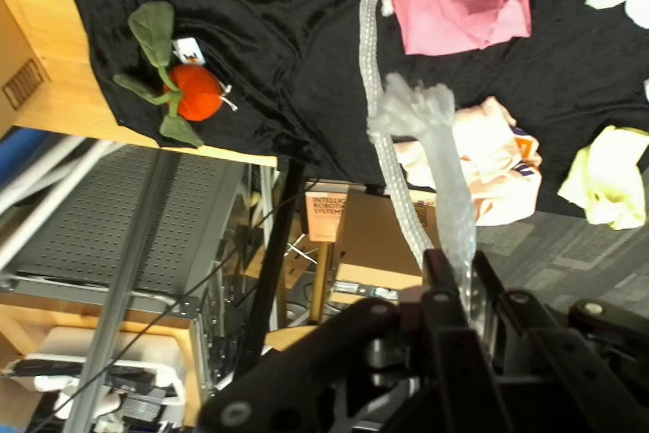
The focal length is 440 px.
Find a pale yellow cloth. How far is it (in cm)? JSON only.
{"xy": [602, 187], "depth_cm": 71.3}
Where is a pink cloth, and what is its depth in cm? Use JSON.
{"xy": [473, 23], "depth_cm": 46.8}
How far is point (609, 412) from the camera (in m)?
0.075
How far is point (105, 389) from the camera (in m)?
1.152
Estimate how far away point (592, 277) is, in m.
2.462
